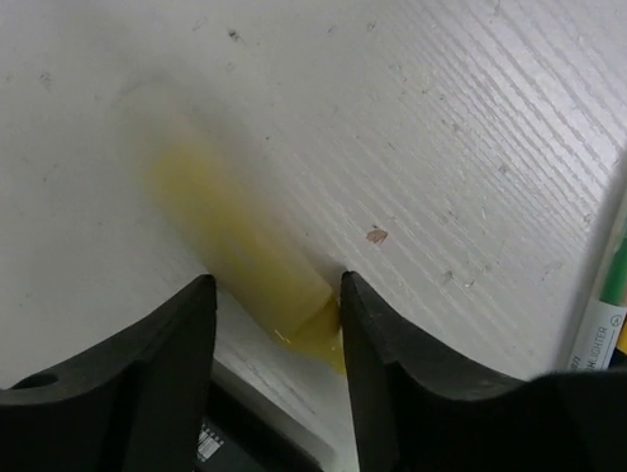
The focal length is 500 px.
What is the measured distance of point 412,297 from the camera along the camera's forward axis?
0.153 meters

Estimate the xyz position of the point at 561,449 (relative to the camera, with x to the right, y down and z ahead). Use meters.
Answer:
(0.015, 0.013, 0.031)

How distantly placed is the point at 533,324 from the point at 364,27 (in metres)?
0.101

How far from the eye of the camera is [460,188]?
0.145 m

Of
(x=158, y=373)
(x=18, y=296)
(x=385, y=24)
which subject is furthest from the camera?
(x=18, y=296)

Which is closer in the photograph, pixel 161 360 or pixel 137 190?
pixel 161 360

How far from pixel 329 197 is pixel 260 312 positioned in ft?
0.137

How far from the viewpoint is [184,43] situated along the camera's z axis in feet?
0.452

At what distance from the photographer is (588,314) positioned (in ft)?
0.489

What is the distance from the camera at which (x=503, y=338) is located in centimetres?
15.6

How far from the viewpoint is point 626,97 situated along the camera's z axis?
0.138m

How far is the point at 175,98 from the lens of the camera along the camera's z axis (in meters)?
0.141

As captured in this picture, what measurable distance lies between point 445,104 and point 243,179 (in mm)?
61

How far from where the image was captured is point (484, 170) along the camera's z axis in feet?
0.472

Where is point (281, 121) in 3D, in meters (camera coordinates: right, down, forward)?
(-0.009, -0.033, 0.142)

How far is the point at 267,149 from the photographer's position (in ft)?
0.472

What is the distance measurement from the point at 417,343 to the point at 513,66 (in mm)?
88

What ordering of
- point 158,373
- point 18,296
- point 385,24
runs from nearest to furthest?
point 158,373 < point 385,24 < point 18,296

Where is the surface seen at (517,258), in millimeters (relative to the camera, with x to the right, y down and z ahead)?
(60, 6, 150)

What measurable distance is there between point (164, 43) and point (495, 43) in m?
0.092

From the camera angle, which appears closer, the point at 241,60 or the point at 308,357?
the point at 241,60

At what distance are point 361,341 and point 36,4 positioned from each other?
5.09 inches

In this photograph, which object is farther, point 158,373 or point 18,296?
point 18,296
